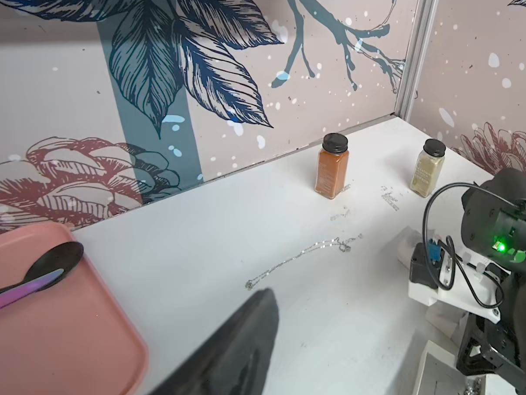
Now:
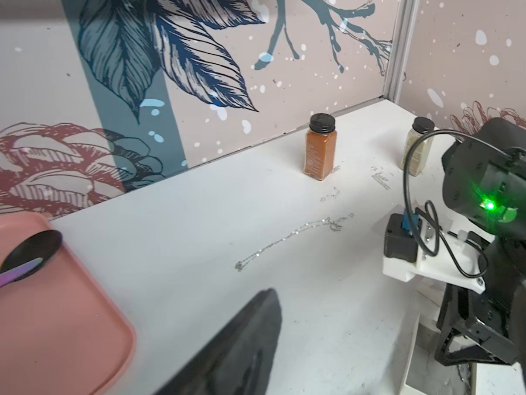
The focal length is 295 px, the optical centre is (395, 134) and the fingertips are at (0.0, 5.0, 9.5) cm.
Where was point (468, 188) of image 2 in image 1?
[482, 231]
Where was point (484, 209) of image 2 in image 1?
[496, 251]
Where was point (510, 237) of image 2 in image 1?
[523, 275]
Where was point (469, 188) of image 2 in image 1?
[484, 230]
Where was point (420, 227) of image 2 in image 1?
[442, 257]
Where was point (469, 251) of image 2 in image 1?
[487, 282]
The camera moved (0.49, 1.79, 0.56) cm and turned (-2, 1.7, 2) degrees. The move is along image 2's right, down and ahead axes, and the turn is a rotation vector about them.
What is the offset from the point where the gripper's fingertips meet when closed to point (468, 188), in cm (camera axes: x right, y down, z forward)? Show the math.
Same point in image 1: (482, 231)
Lens distortion: small, but non-square pixels can throw off triangulation
Estimated depth ≈ 20.4 cm
Right of the camera ≈ 5.0 cm
Down from the camera ≈ 3.5 cm
From the fingertips = (right, down, depth) − fingertips = (5.0, 3.5, 20.4) − (0.0, 5.0, 9.5) = (5.0, -1.5, 10.9) cm
Between the fingers? no
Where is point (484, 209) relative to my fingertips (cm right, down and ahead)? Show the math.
Same point in image 1: (496, 251)
Lens distortion: small, but non-square pixels can throw off triangulation
Estimated depth ≈ 20.0 cm
Right of the camera ≈ 6.0 cm
Down from the camera ≈ 4.8 cm
From the fingertips = (right, down, depth) − fingertips = (6.0, 4.8, 20.0) − (0.0, 5.0, 9.5) = (6.0, -0.2, 10.5) cm
Between the fingers? no
